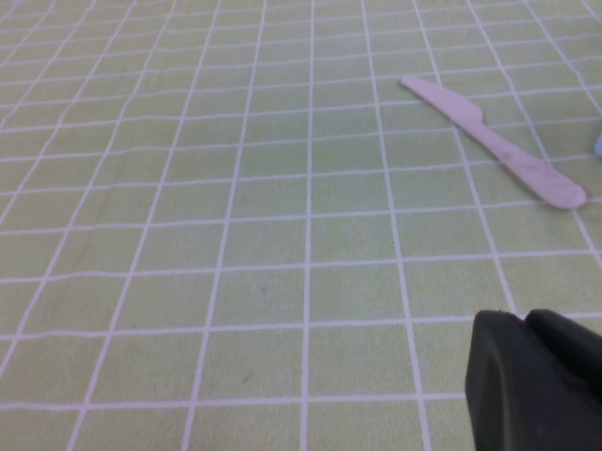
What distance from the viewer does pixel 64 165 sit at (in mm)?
427

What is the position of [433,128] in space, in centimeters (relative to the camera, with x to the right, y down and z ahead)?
(9.1, -7.2, 40.1)

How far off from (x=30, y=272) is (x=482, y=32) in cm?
40.8

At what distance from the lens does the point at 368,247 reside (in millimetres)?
322

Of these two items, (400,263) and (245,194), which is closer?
(400,263)

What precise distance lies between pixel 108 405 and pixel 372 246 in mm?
158

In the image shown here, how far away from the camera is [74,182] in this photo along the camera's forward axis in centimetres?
40.9

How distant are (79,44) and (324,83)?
0.927 feet

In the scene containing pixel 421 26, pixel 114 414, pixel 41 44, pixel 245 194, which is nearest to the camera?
pixel 114 414

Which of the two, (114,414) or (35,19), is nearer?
(114,414)

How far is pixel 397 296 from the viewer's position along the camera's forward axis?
29.2 cm

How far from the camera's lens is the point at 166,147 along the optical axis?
0.43 metres

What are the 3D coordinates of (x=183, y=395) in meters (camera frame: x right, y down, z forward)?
(-0.055, 0.076, 0.265)

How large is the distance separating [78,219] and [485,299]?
258mm

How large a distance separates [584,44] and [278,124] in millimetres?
258

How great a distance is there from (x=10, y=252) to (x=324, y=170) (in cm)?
20.6

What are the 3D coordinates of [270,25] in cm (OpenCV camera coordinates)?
(-3.2, -20.3, 56.9)

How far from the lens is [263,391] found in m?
0.26

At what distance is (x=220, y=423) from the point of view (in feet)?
0.82

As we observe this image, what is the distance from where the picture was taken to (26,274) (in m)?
0.34

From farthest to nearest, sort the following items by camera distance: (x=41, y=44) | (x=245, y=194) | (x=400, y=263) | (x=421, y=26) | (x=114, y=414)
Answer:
(x=41, y=44), (x=421, y=26), (x=245, y=194), (x=400, y=263), (x=114, y=414)

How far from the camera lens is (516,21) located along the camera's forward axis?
51.0 centimetres

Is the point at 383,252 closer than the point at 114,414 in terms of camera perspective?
No
